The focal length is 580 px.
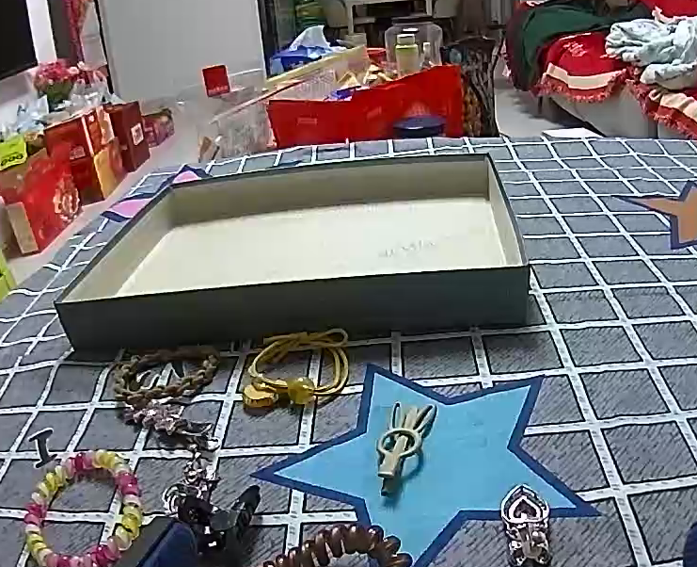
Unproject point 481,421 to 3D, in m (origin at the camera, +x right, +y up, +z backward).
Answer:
(0.059, -0.061, -0.248)

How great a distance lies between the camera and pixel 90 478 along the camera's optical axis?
250 millimetres

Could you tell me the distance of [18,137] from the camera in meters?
2.47

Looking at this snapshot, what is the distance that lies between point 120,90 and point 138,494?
5134 millimetres

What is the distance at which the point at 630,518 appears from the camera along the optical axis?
0.610 ft

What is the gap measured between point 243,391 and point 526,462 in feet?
0.48

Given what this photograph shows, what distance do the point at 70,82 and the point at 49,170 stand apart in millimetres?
919

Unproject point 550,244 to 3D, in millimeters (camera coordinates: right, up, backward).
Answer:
(141, 30, -390)

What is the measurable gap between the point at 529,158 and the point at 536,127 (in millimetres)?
2346

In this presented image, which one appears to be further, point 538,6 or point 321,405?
point 538,6

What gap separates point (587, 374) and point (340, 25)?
20.068 feet

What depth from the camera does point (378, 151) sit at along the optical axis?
0.63 meters

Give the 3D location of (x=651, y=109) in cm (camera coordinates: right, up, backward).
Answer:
(87.4, 54.7, -150.6)

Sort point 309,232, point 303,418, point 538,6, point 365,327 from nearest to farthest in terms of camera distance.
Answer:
point 303,418
point 365,327
point 309,232
point 538,6

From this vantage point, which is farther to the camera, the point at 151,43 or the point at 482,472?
the point at 151,43

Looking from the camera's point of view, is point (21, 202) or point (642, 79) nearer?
point (642, 79)

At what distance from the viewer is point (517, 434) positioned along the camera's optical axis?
23.6 centimetres

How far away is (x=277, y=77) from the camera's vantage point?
1.24m

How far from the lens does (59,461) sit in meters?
0.26

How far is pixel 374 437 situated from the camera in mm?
249

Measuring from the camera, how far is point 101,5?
4310mm

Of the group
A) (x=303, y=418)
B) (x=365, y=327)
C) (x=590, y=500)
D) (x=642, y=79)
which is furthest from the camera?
(x=642, y=79)

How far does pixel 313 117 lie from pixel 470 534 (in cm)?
84.4
